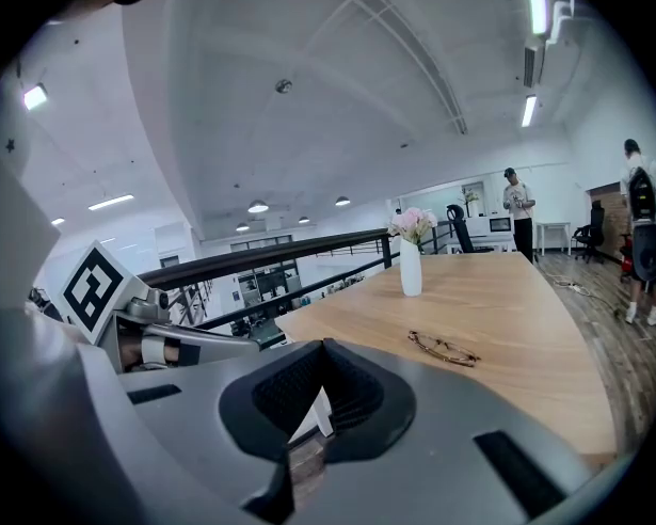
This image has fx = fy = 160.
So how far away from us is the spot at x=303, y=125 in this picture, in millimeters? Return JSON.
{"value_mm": 2500}

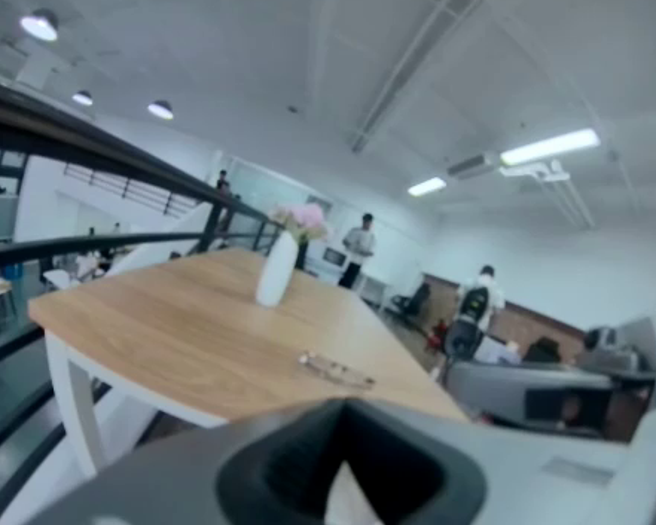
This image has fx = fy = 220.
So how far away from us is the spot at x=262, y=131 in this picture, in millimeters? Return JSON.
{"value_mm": 4762}

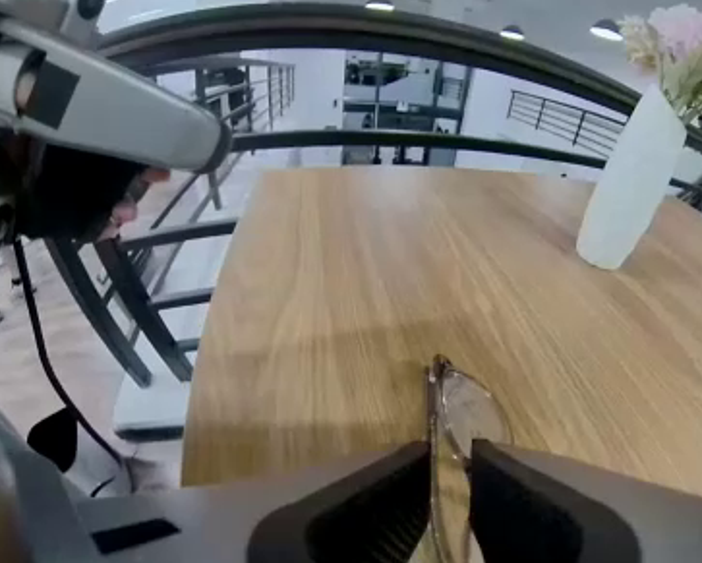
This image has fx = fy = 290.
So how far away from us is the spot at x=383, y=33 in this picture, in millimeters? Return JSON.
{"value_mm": 429}

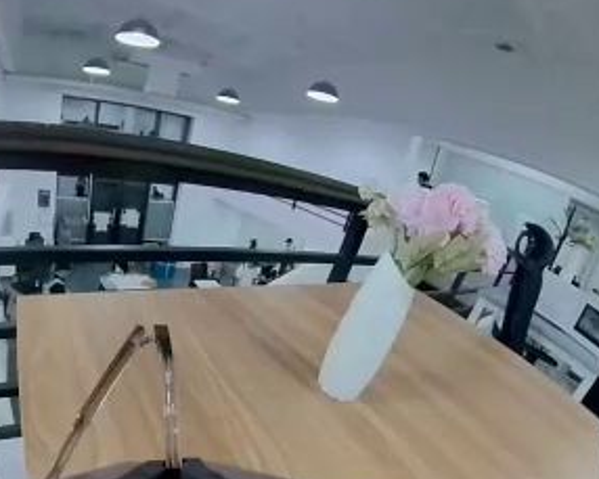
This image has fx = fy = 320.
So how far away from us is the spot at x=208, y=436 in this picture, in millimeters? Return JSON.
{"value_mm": 267}

